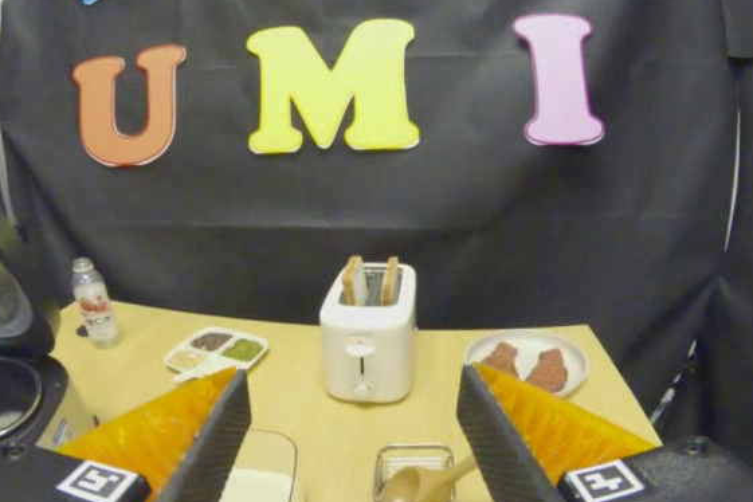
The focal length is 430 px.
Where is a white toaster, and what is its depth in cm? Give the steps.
Pixel: (364, 330)
Endpoints: (322, 332), (415, 332)
Size in the image = 415 - 322 = 93 px
Actual size ~ 12.4 cm
Depth = focal length * actual size / size in the image = 430 * 12.4 / 93 = 57.3 cm
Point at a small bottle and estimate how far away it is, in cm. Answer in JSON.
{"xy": [90, 287], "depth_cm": 70.1}
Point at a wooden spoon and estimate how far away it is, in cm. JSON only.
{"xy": [418, 489], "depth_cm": 31.6}
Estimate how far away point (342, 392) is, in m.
0.576
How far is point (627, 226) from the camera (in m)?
0.782
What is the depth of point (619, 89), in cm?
74.1
